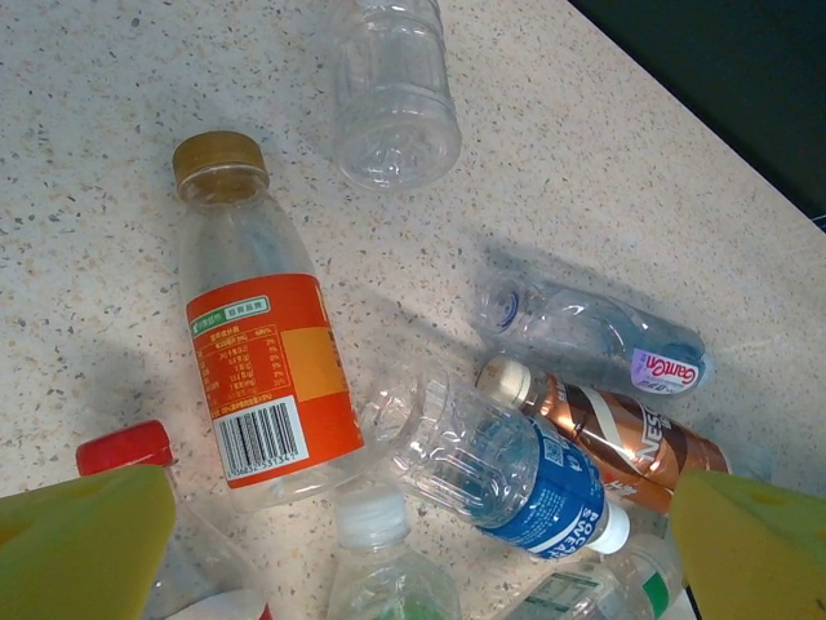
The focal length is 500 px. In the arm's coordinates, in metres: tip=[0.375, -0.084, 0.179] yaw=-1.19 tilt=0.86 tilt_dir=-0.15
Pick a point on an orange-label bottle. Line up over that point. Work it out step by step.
Orange-label bottle: pixel (274, 380)
Spot straight below the gripper: (273, 463)
Gap right in the image ≈ -0.002 m
Gap up in the image ≈ 0.030 m
Image right, in the arm's axes = (cos(yaw), sin(yaw)) = (cos(-1.19), sin(-1.19)) = (0.372, -0.928)
Image up, in the arm's axes = (-sin(yaw), cos(yaw)) = (0.928, 0.372)
Move = gap right · image right + gap up · image up = -0.002 · (0.372, -0.928) + 0.030 · (0.928, 0.372) = (0.027, 0.013) m
Target = tip + move = (0.375, -0.084) + (0.027, 0.013) = (0.402, -0.071) m
Distance to move = √(0.027² + 0.013²) = 0.030 m
Lined up already (within 0.02 m)? 0.030 ≥ 0.02, so no
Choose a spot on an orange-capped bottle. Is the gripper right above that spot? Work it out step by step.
Orange-capped bottle: pixel (288, 435)
Spot straight below the gripper: (273, 463)
Gap right in the image ≈ 0.004 m
Gap up in the image ≈ 0.010 m
Image right, in the arm's axes = (cos(yaw), sin(yaw)) = (cos(-1.19), sin(-1.19)) = (0.372, -0.928)
Image up, in the arm's axes = (-sin(yaw), cos(yaw)) = (0.928, 0.372)
Move = gap right · image right + gap up · image up = 0.004 · (0.372, -0.928) + 0.010 · (0.928, 0.372) = (0.011, 0.000) m
Target = tip + move = (0.375, -0.084) + (0.011, 0.000) = (0.386, -0.084) m
Distance to move = √(0.011² + 0.000²) = 0.011 m
Lined up (within 0.02 m)? 0.011 < 0.02, so yes
